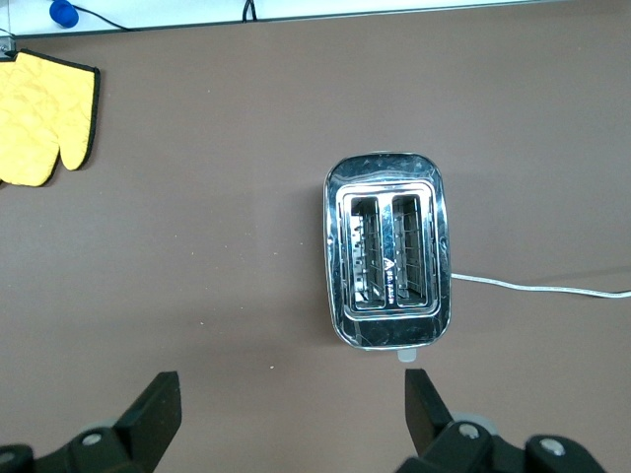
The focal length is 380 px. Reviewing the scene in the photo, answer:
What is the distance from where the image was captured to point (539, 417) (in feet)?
2.104

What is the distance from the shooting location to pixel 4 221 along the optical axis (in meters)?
0.664

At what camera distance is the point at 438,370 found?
646mm

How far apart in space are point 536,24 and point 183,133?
639 millimetres

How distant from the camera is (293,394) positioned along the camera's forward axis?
0.651m

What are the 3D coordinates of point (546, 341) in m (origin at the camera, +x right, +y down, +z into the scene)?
(0.389, 0.176, 0.644)

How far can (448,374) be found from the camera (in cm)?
64.6

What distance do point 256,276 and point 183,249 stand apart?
13.5 centimetres

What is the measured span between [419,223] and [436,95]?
296 millimetres

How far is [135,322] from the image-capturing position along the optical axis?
657mm

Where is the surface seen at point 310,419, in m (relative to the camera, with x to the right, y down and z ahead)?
(-0.013, 0.310, 0.650)

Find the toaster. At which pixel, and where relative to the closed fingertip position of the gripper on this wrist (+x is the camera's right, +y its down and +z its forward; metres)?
(388, 262), offset (0.100, -0.029, 0.316)

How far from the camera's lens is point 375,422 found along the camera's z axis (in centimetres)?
64.8

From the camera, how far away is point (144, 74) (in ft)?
2.185

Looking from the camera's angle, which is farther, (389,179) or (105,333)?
(105,333)

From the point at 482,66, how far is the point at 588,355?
1.724ft

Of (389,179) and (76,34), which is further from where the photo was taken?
(76,34)
